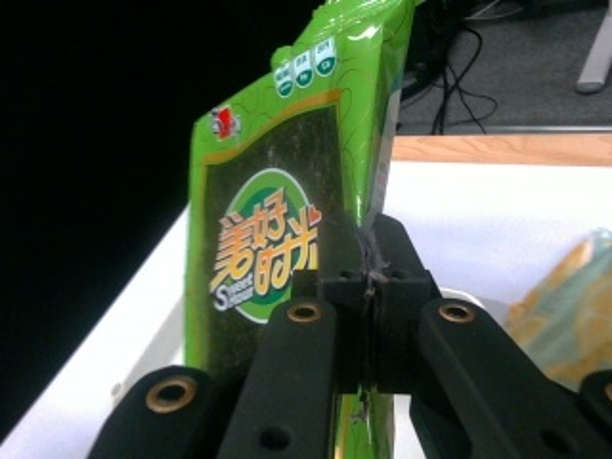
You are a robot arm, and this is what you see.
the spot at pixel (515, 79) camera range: 140cm
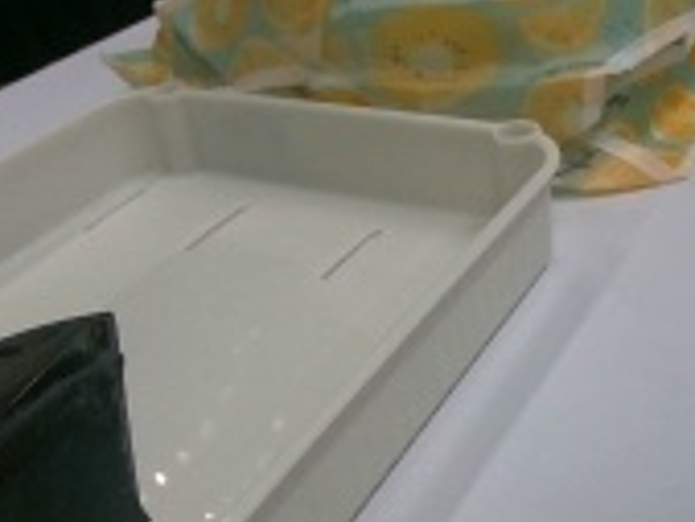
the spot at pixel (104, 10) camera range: 147cm
